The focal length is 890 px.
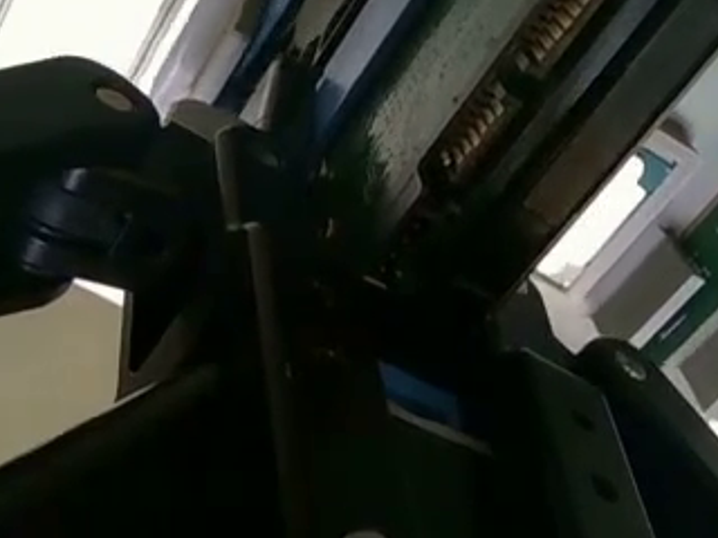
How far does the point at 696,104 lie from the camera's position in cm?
23.7

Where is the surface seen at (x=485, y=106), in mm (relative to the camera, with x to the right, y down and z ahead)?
(15, -20, 106)

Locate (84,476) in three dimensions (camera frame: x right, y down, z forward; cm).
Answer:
(-2.2, 1.7, 7.2)

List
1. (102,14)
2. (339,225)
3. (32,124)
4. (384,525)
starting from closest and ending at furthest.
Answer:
(384,525)
(32,124)
(339,225)
(102,14)

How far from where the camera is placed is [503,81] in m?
0.104

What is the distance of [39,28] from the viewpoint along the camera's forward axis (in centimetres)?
24.2

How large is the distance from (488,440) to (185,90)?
177 millimetres

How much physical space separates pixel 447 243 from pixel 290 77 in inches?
2.34

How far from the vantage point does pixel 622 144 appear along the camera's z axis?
10.4 centimetres

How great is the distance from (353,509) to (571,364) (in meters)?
0.054

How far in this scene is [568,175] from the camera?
0.107m

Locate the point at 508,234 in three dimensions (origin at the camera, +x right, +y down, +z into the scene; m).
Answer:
(0.018, -0.004, 0.111)

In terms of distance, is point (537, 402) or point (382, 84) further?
point (382, 84)

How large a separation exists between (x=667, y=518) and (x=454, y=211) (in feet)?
0.138

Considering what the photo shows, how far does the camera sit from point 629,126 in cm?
10.2

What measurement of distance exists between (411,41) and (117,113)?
1.77 inches

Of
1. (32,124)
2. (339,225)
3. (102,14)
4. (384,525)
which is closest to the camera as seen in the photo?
(384,525)

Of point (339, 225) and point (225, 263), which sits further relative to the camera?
point (339, 225)

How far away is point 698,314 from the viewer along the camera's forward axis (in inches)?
9.89

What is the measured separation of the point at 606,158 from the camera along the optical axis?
0.343 feet

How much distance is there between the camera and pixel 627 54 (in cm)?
9.9

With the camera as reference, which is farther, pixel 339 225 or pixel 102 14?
pixel 102 14
